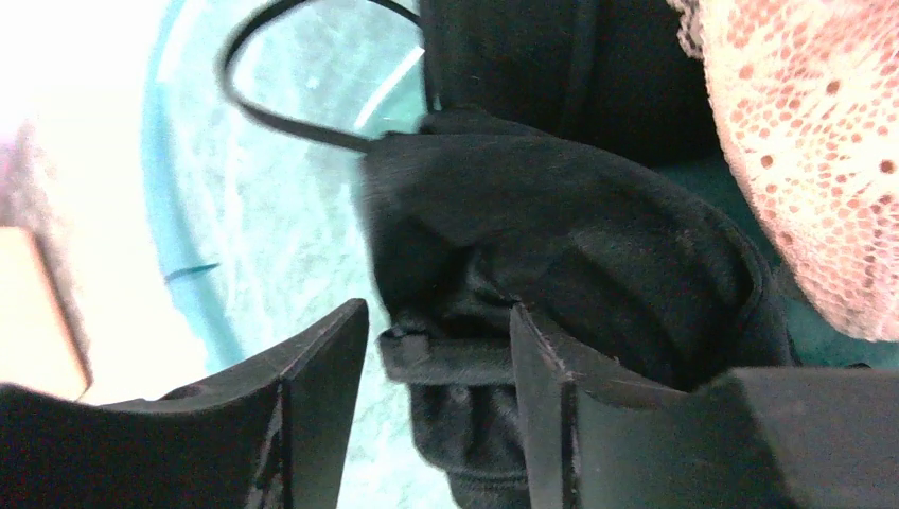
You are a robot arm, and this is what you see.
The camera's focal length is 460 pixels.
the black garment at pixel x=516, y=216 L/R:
right
